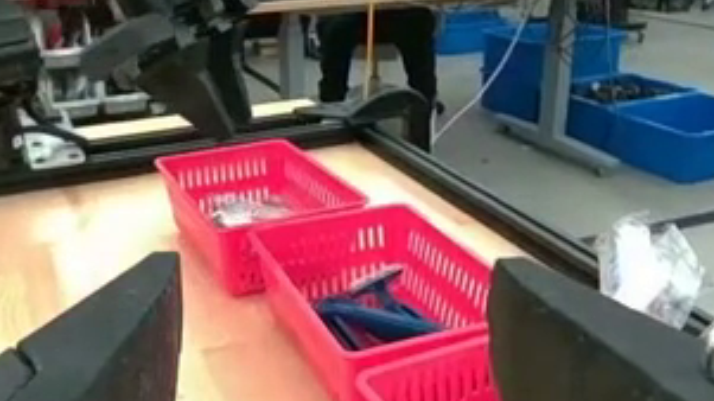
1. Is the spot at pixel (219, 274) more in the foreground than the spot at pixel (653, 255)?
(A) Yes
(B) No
(B)
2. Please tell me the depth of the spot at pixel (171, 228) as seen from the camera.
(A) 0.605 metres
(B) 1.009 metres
(A)
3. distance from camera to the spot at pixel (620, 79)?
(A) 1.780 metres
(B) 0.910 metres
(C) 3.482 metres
(C)
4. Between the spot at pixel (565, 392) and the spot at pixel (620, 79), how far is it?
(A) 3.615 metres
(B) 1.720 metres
(A)
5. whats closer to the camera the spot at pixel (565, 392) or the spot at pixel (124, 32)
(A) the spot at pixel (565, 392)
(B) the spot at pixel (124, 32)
(A)
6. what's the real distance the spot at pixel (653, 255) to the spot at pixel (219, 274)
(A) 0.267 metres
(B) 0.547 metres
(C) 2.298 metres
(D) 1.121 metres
(A)
